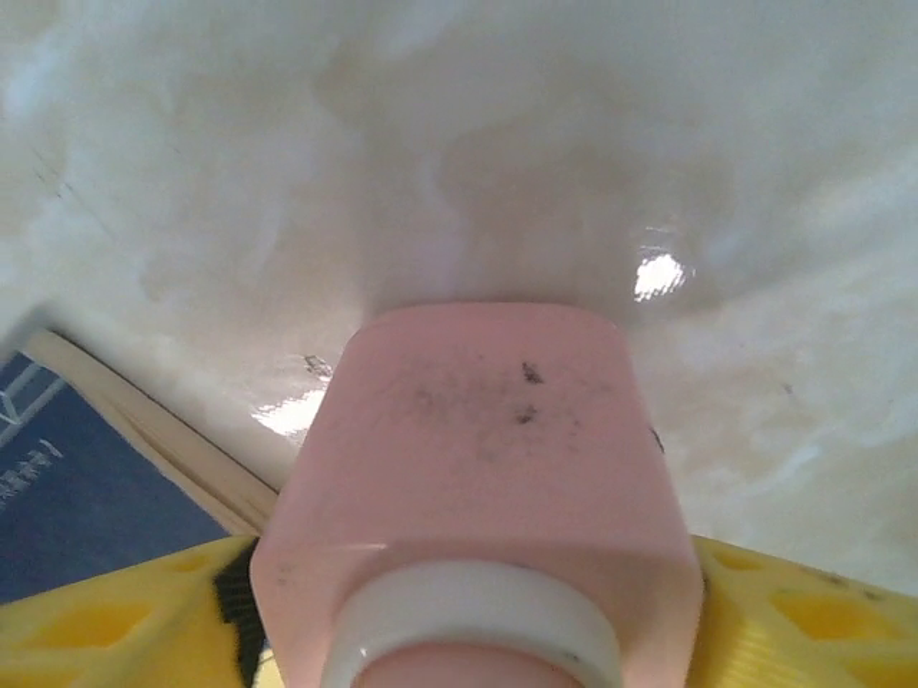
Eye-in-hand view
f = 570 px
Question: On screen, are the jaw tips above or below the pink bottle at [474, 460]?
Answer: below

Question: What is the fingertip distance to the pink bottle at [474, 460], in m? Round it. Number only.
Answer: 0.03

